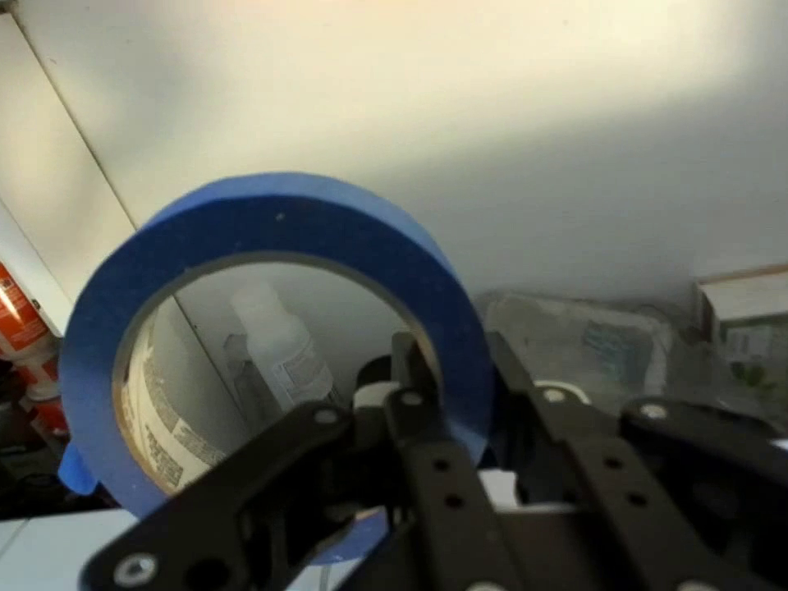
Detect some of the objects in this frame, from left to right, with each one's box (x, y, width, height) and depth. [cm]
1. white plastic bottle: [231, 281, 104, 129]; 32.4 cm
2. clear plastic container: [483, 291, 283, 127]; 29.3 cm

